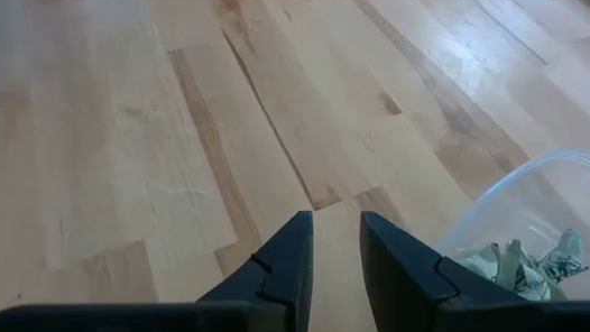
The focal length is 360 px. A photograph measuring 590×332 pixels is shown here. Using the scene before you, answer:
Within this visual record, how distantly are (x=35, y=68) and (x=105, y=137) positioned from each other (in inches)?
3.19

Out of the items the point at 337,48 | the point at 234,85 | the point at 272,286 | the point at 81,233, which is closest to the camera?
the point at 272,286

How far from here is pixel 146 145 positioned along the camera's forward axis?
0.219 meters

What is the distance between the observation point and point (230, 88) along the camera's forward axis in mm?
249

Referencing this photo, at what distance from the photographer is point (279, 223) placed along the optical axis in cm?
19.5

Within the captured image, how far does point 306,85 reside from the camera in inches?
9.99

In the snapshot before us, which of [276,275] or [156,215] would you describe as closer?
[276,275]

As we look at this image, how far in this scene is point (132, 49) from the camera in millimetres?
264

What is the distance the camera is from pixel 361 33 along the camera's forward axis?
0.291 meters

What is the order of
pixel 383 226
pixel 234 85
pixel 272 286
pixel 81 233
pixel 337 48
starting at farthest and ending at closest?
pixel 337 48
pixel 234 85
pixel 81 233
pixel 383 226
pixel 272 286

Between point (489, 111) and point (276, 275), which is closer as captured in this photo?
point (276, 275)

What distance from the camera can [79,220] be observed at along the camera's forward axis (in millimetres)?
190

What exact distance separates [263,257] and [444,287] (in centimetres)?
3.6

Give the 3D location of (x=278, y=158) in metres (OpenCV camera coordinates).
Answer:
(-0.009, -0.004, 0.219)

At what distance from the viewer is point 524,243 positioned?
0.641ft

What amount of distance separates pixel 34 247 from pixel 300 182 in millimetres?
136

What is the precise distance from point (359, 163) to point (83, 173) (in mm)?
156

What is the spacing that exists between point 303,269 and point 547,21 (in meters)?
0.365

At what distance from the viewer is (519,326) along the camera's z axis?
41 mm

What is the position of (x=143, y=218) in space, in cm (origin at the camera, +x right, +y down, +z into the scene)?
(-7.9, 2.7, 19.3)

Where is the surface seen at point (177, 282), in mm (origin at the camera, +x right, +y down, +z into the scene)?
(-55, 55, 175)

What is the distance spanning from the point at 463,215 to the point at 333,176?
7.7 cm

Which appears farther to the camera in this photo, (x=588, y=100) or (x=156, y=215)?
(x=588, y=100)
